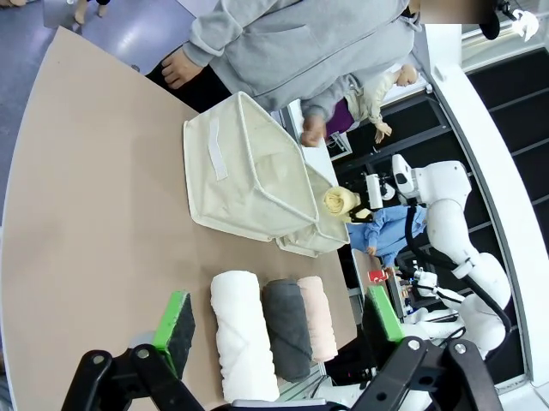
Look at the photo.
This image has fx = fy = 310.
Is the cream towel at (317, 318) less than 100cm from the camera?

yep

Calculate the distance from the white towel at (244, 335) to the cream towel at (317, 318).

31.7cm

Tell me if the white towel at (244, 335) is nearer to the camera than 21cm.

nope

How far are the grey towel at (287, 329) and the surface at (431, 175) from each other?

47.6cm

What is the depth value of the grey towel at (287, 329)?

56.3cm

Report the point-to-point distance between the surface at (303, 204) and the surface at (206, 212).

28.2cm

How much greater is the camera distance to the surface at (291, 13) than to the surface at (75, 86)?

25.4cm

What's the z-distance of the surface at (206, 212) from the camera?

51.3cm

